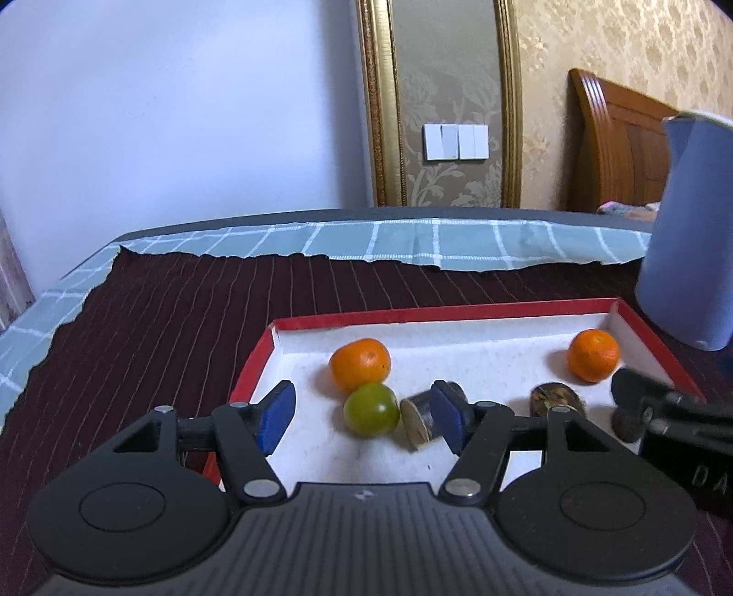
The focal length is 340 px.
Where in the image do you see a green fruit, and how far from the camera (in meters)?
(371, 409), 0.199 meters

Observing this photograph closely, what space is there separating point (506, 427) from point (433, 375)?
169 mm

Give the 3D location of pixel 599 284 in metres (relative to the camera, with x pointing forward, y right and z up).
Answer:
(0.332, 0.276, 0.023)

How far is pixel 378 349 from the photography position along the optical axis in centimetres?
22.9

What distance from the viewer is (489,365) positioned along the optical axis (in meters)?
0.251

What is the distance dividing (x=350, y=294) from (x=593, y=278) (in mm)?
289

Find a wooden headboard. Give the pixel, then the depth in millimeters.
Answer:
(614,138), 733 millimeters

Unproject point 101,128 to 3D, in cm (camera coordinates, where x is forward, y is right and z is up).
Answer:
(65.8, -73.7, 49.7)

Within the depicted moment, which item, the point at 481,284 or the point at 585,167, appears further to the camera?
the point at 585,167

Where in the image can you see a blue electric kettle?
[692, 229]

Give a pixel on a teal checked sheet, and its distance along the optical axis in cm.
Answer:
(412, 241), 46.9 cm

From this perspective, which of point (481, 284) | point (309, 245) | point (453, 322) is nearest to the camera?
point (453, 322)

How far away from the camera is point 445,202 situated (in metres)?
0.839

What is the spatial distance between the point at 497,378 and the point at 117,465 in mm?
242

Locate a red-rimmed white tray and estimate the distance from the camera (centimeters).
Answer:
(367, 319), 26.9 centimeters

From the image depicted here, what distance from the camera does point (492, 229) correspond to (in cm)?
47.6

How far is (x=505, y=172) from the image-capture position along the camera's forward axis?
0.818 meters

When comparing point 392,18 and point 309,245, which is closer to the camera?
point 309,245

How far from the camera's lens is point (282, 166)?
2.702 feet

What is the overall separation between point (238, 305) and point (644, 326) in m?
0.401

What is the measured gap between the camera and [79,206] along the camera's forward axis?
0.751 meters

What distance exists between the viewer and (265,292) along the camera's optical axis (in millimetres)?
375
